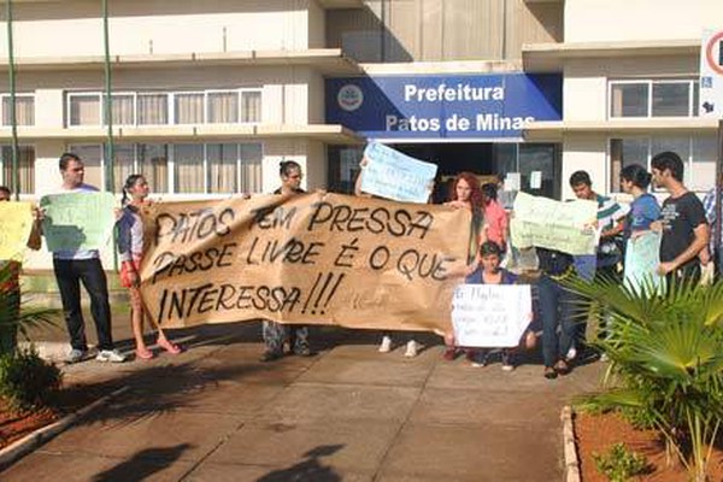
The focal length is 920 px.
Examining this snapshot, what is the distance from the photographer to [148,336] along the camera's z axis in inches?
396

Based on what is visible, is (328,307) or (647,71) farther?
(647,71)

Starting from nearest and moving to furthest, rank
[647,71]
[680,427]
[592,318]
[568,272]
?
[680,427] < [592,318] < [568,272] < [647,71]

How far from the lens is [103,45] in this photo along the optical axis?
19.6 m

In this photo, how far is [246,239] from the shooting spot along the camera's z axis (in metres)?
9.04

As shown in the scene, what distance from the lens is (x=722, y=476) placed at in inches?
202

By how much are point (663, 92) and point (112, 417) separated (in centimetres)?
1359

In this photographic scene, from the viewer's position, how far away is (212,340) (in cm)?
987

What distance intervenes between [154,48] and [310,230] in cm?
1197

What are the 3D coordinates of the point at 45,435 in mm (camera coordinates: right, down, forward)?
(-2199, 1353, 6379)

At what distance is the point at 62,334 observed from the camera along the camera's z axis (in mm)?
10742

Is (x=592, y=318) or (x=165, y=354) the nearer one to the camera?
(x=592, y=318)

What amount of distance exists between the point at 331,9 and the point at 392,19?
1.39 m

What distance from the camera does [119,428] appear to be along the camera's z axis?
6648 mm

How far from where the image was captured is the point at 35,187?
20375 millimetres

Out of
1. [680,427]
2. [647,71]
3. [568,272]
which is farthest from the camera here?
[647,71]

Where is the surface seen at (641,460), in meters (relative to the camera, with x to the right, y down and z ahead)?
(1.61, 1.26, 5.26)

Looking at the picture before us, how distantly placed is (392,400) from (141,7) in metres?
14.6

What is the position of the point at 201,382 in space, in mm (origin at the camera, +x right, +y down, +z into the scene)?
(-1386, 1229, 7965)

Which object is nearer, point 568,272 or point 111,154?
point 568,272

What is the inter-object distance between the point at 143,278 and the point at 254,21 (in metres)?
11.3

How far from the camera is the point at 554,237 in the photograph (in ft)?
26.6

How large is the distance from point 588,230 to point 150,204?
4.16m
